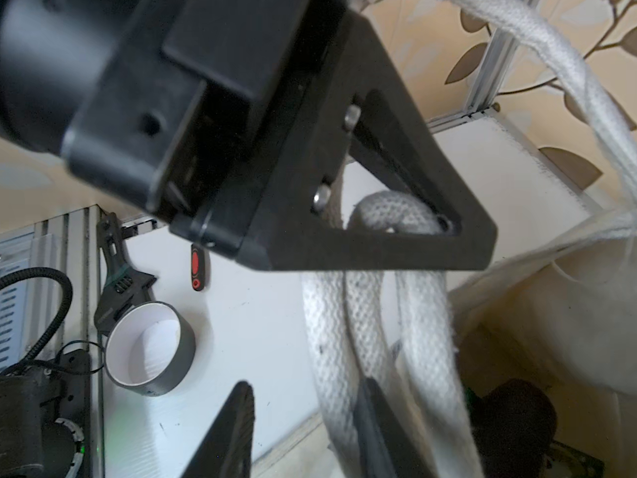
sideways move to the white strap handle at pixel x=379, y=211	Right 2.4cm
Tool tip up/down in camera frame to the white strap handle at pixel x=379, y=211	Up
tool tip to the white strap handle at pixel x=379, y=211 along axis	2.7cm
